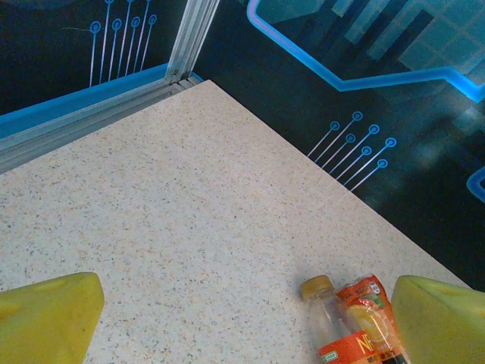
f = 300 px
Depth-wise, along the approach, the orange label seen at <354, 349> lies in front of the fingers by 0.127 m.
Laterally, the orange label seen at <354, 349> lies away from the gripper tips by 0.113 m to the right.
The straight-line distance between the gripper tips and the gold cap is 0.292 m.
